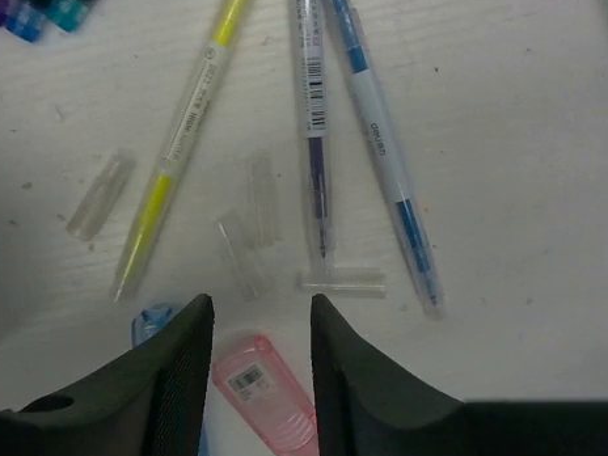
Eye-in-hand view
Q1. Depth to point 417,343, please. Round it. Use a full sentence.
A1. Point 417,343 appears at a camera distance of 21 centimetres.

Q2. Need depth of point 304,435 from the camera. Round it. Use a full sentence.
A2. The distance from the camera to point 304,435 is 21 centimetres.

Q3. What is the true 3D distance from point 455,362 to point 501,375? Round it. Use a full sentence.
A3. Taking depth into account, point 455,362 and point 501,375 are 2 centimetres apart.

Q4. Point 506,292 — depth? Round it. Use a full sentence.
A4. Along the camera's viewing axis, point 506,292 is 21 centimetres out.

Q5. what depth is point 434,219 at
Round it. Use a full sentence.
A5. From the viewpoint of this photo, point 434,219 is 20 centimetres away.

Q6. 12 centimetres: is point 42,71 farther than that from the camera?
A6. Yep.

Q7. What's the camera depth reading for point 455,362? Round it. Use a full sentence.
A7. As far as I can tell, point 455,362 is 22 centimetres from the camera.

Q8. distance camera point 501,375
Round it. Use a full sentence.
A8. Point 501,375 appears at a camera distance of 22 centimetres.

